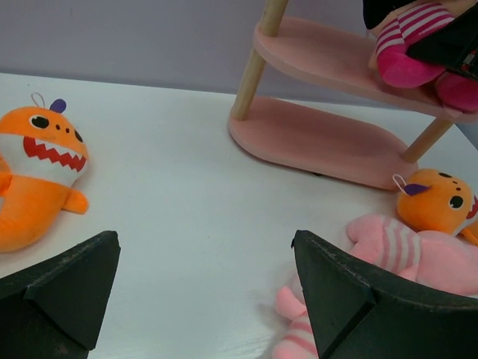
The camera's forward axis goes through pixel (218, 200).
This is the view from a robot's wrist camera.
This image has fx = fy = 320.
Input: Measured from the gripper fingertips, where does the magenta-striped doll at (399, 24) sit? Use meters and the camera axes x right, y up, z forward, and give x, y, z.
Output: [0.239, 0.245, 0.259]
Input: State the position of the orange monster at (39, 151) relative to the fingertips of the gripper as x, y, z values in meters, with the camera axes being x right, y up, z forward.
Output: [-0.220, 0.078, 0.250]
